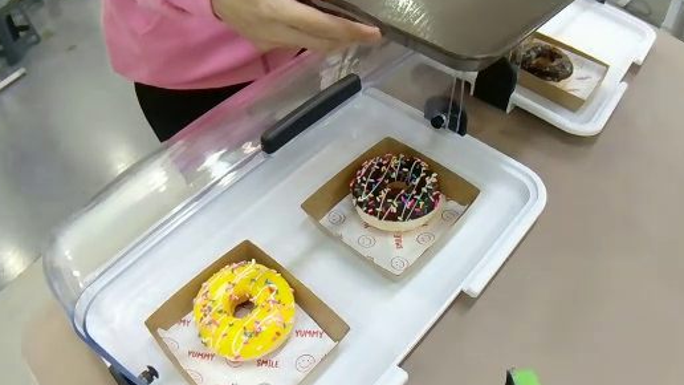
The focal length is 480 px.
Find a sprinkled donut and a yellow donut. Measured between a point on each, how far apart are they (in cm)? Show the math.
Sprinkled donut: pixel (394, 189), depth ≈ 48.5 cm
Yellow donut: pixel (249, 336), depth ≈ 40.1 cm
Difference in the image plane ≈ 18.7 cm
Depth difference = 48.5 - 40.1 = 8.4 cm
Distance = √(difference in the image plane² + depth difference²) = √(18.7² + 8.4²) = 20.5 cm
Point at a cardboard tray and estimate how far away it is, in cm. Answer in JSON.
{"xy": [456, 189], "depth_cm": 51.4}
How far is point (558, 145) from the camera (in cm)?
58.7
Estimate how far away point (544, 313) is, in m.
0.450
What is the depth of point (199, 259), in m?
0.482
